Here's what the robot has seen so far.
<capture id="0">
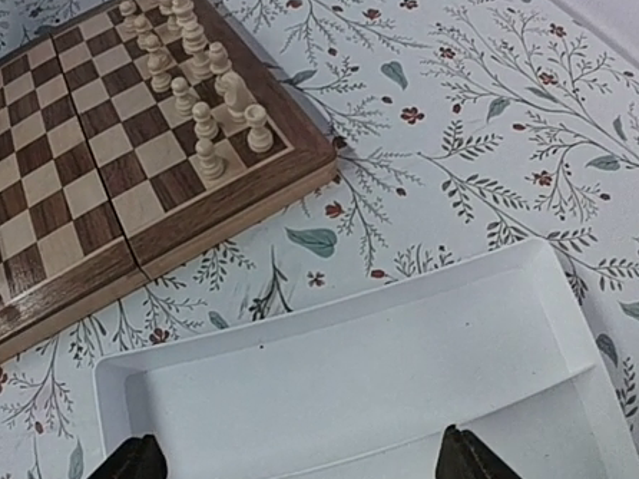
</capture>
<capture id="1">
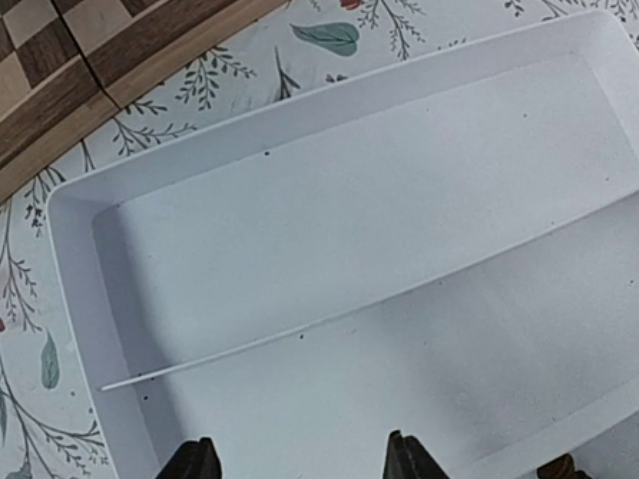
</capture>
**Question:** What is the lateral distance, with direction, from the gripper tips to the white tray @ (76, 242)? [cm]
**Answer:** 9.1cm left

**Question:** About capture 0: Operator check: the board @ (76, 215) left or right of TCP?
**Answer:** left

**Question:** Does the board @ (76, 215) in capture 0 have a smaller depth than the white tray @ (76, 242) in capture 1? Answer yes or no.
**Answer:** no

